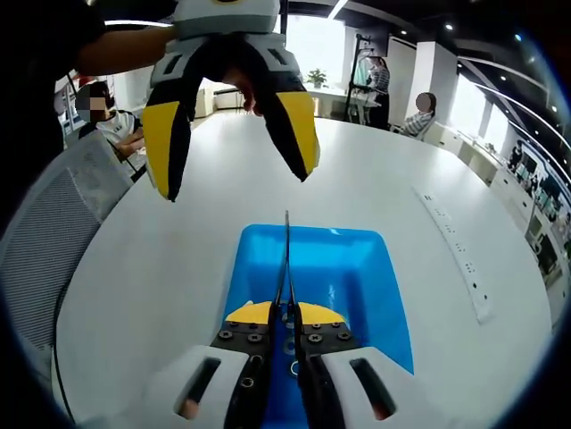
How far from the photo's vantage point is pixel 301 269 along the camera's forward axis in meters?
0.18

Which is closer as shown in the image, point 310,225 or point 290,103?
point 290,103

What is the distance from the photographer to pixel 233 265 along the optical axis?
184 mm

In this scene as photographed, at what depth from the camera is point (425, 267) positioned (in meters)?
0.19

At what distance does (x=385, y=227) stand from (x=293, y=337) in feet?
0.62

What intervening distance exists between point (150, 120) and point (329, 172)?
30.6 centimetres

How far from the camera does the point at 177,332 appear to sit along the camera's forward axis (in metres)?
0.12

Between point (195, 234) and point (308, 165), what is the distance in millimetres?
180

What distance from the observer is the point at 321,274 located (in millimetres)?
179

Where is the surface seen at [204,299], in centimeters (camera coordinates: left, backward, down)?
(7.7, -15.4, 7.6)

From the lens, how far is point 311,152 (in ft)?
0.28

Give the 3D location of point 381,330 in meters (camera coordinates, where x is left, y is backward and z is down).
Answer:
(-0.075, -0.116, 0.088)

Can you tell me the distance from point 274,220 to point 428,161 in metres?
0.56

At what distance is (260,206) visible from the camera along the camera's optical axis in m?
0.25

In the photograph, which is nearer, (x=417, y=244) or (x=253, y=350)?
(x=253, y=350)

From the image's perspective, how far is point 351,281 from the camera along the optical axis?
0.17 metres

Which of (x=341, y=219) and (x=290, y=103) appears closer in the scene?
(x=290, y=103)

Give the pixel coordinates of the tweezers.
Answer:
[286,259]
